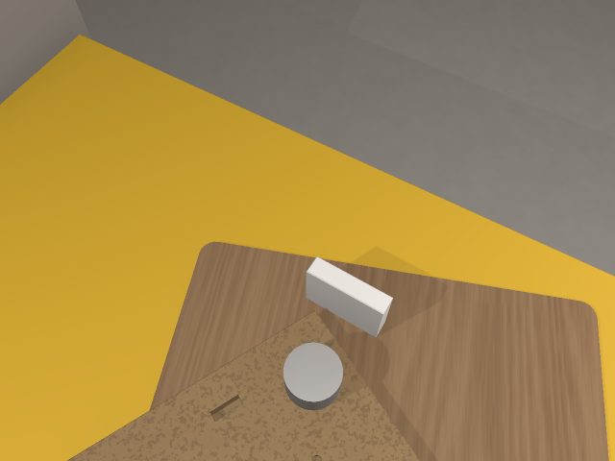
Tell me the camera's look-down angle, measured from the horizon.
60 deg.
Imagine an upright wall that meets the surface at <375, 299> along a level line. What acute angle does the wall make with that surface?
90 deg.
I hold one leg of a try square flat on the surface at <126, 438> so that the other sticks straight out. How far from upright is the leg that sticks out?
0 deg.
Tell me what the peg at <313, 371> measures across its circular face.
4 cm.
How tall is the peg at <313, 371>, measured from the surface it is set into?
3 cm.
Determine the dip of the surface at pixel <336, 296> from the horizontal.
90 deg.
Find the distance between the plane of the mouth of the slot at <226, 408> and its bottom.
1 cm.
